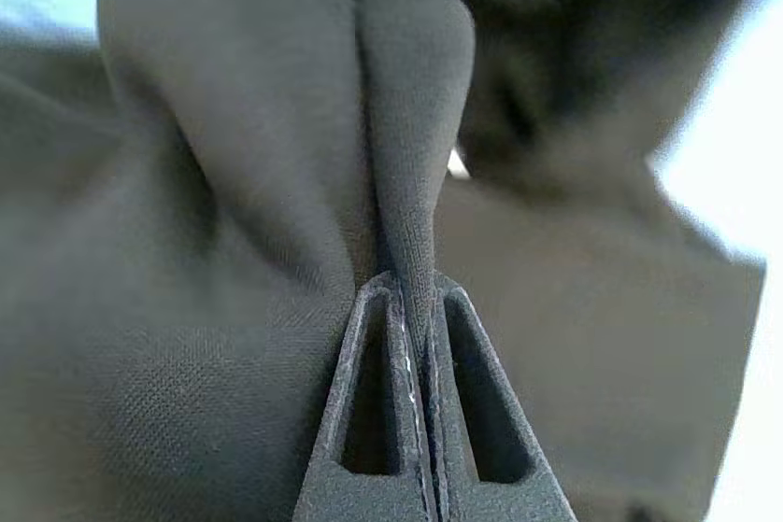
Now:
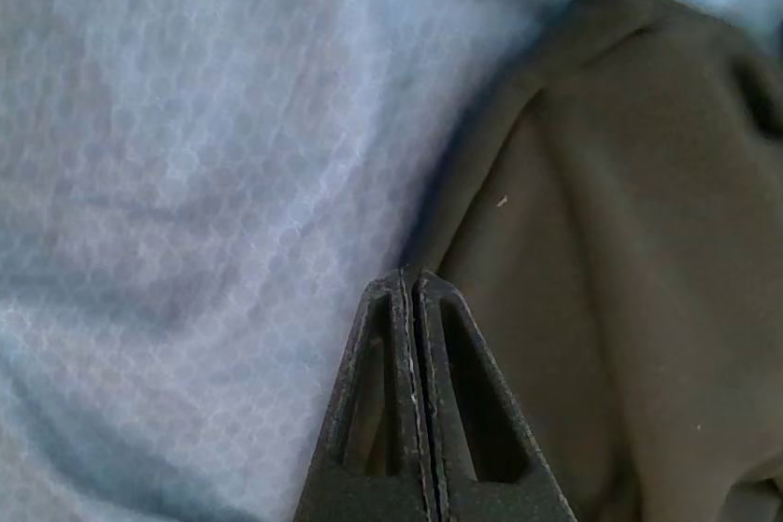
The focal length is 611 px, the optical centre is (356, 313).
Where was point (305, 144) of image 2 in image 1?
out of view
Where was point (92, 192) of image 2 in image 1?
out of view
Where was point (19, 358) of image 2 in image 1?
out of view
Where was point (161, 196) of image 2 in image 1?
out of view
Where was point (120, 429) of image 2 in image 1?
out of view
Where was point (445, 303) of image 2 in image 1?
on the gripper
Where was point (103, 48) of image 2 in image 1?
out of view
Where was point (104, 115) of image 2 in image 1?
out of view
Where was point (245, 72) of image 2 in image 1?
out of view
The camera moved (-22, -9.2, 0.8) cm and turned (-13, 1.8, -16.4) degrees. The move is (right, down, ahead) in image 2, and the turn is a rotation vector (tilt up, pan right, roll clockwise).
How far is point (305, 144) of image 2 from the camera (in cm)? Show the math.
Match in image 1: out of view, so can't triangulate
Estimated depth ~ 17.2 cm
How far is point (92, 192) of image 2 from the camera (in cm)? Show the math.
Match in image 1: out of view, so can't triangulate
Estimated depth ~ 16.3 cm
